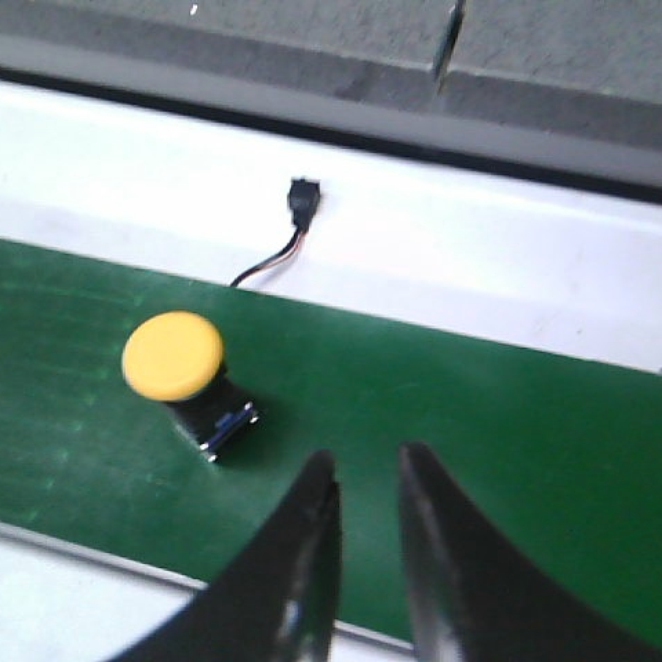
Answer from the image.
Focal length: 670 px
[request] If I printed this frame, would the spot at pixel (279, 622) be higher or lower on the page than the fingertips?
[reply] In the frame, the spot at pixel (279, 622) appears lower than the fingertips.
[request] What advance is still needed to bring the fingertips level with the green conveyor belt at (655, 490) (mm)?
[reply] Estimated 156 mm.
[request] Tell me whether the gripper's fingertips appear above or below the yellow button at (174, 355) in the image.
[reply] In the image, the gripper's fingertips are below the yellow button at (174, 355).
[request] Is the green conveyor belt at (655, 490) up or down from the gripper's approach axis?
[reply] In the tool frame, the vertical direction toward the green conveyor belt at (655, 490) is down.
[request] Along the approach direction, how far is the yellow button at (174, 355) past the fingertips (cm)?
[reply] Still 14.0 cm.
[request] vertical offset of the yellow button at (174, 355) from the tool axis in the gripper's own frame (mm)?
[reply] For the arm to point straight at the yellow button at (174, 355), its up/down shift in the gripper's frame is 34 mm down.
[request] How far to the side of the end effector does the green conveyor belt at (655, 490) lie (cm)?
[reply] 12.9 cm right to line up with the green conveyor belt at (655, 490).
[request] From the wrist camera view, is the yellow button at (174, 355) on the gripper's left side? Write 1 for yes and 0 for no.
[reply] 1
